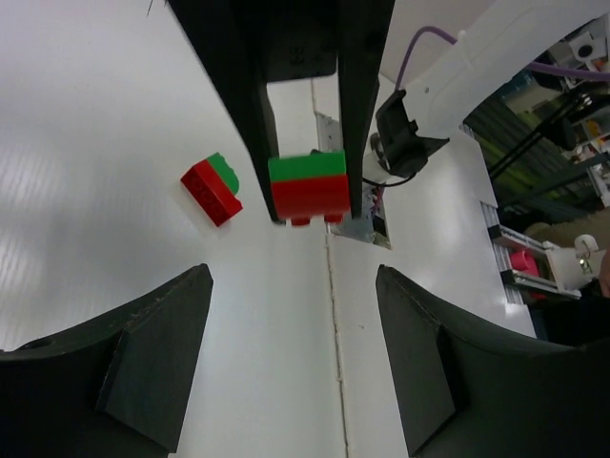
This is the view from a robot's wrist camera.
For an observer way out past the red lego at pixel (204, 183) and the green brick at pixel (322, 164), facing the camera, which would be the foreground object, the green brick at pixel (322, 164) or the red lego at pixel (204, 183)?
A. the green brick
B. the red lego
B. the red lego
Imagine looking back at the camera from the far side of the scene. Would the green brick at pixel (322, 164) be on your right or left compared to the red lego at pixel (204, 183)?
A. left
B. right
A. left
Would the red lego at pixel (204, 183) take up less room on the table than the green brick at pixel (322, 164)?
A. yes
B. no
B. no
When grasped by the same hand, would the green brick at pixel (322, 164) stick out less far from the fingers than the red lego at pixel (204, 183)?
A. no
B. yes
B. yes
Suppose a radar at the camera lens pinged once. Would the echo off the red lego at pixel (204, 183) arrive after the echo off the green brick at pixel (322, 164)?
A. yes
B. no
A. yes
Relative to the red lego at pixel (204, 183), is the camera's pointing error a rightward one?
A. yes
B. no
A. yes
